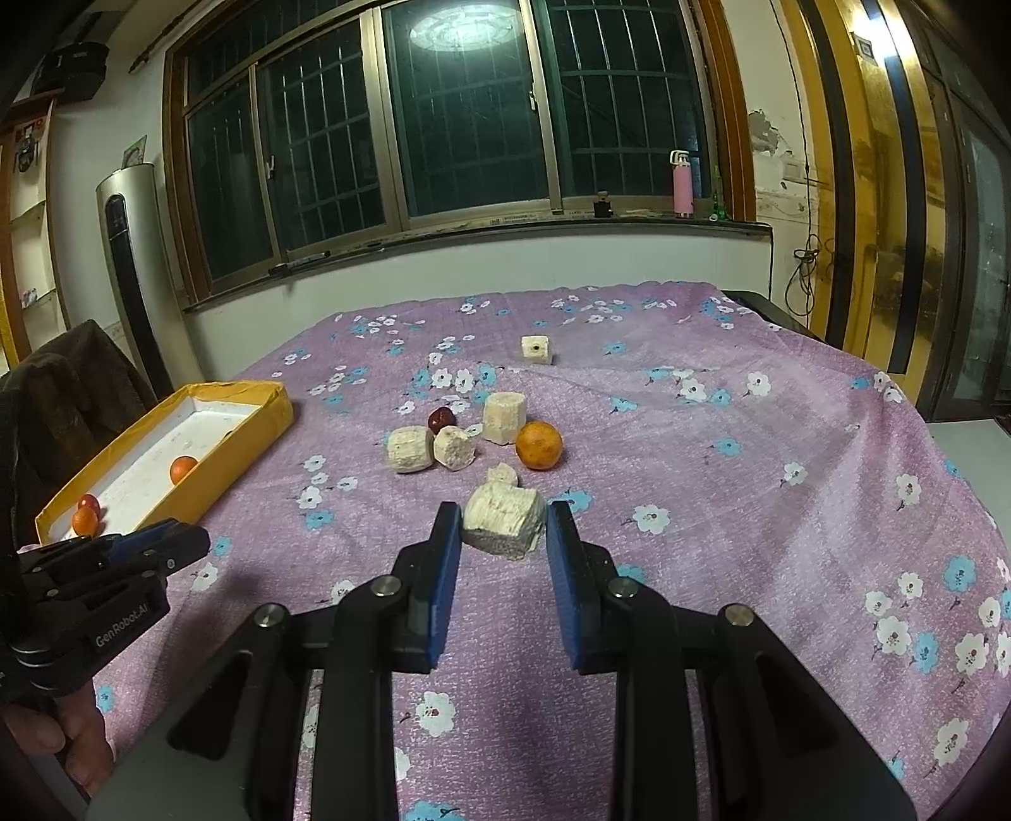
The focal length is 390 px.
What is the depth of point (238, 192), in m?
1.375
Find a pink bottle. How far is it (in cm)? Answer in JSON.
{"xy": [679, 158], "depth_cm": 94.5}
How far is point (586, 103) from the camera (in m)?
1.065
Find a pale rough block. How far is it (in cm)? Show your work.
Location: (454, 448)
Endpoints: (436, 436), (472, 461)
Apparent size = sqrt((472 - 436)**2 + (461 - 436)**2) = 44 px
Physical size ~ 3.1 cm
Depth = focal length * physical size / apparent size = 390 * 3.1 / 44 = 27.5 cm
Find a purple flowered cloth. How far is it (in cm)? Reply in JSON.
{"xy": [738, 460], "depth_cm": 23.1}
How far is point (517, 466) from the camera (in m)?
0.263
